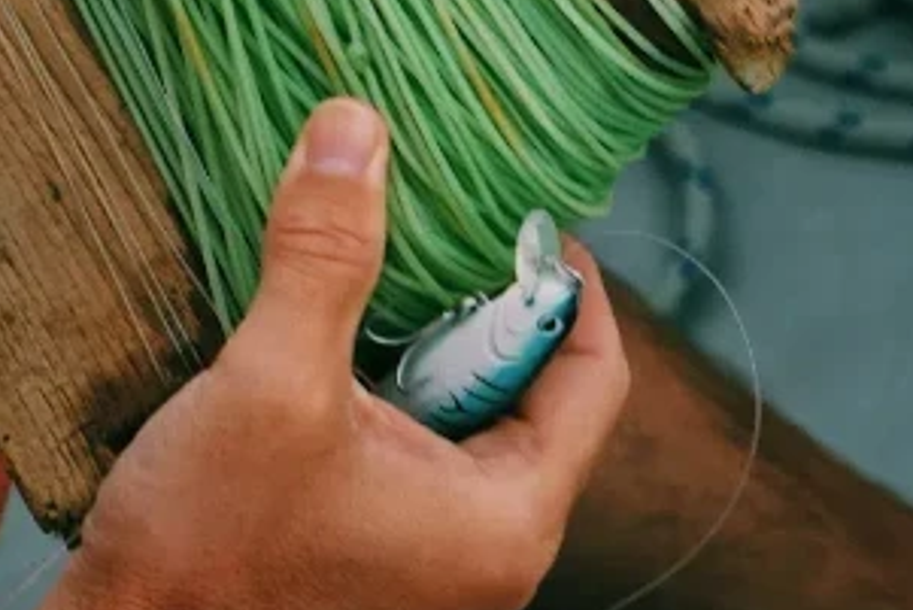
**The silver fishing lure at 489,341 — depth? Reply in plain English.**
It's about 0.982 metres away.

